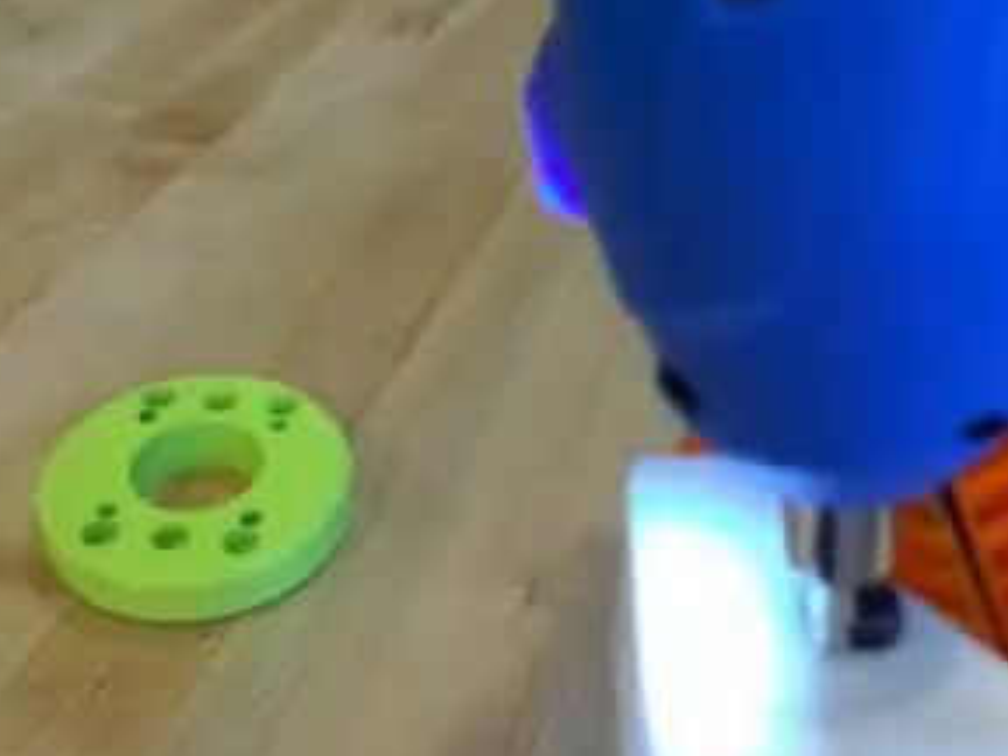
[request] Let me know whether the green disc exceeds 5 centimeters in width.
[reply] yes
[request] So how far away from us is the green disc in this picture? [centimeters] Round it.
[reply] 35
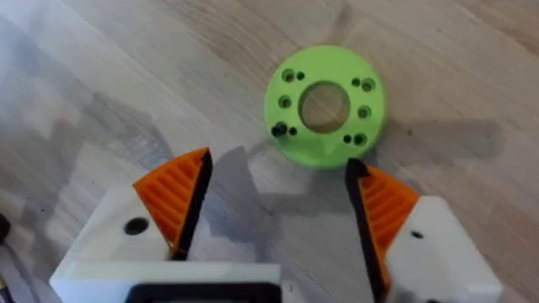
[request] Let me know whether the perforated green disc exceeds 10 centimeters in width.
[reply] no
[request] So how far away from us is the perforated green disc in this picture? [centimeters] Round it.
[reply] 22
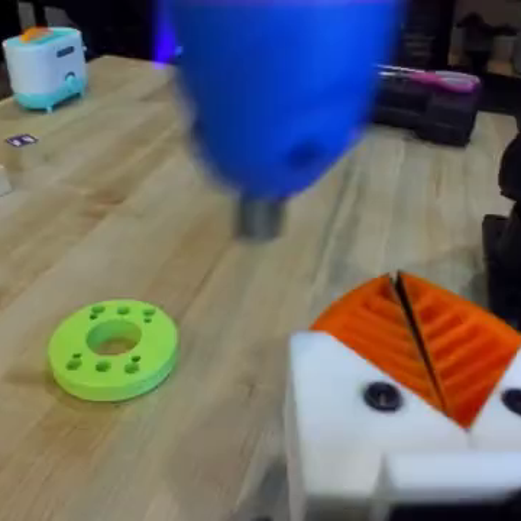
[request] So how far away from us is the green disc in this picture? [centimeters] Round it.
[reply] 39
